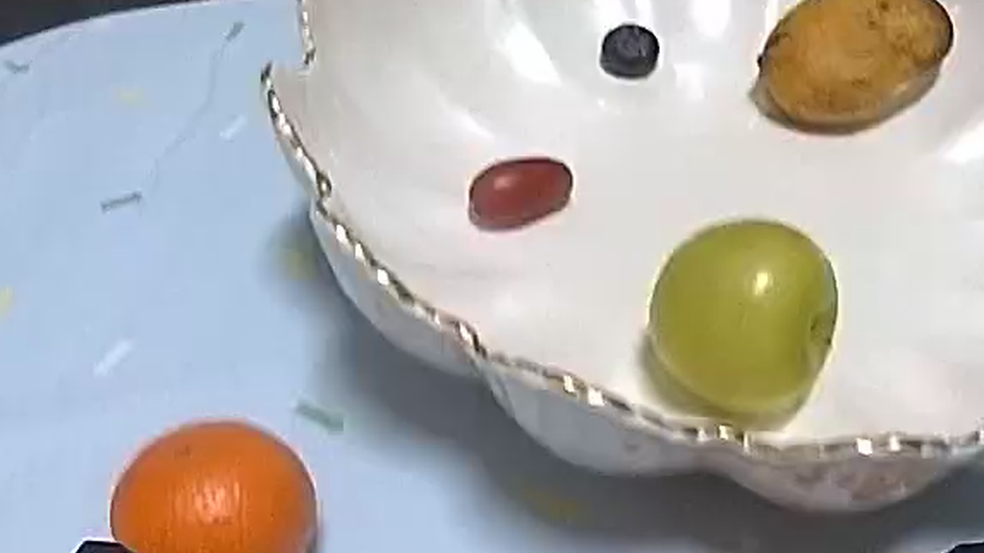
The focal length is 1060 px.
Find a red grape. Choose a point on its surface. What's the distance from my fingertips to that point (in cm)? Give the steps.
Where the fingertips would meet: at (536, 537), depth ≈ 13.1 cm
Red grape: at (517, 188), depth ≈ 31.8 cm
Forward = object depth − fingertip depth = 31.8 − 13.1 = 18.7 cm
Right of the fingertips ≈ -0.6 cm
Down from the fingertips ≈ -5.7 cm
Straight-line distance = √(forward² + right² + down²) = √(18.7² + (-0.6)² + (-5.7)²) = 19.6 cm
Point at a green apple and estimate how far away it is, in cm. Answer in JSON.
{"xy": [741, 316], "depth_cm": 24.8}
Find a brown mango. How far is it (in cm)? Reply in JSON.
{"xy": [849, 54], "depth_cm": 35.0}
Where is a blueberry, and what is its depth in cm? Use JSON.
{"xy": [625, 47], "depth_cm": 38.5}
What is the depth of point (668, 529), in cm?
25.4
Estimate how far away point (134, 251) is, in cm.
32.0
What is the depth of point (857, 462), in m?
0.192
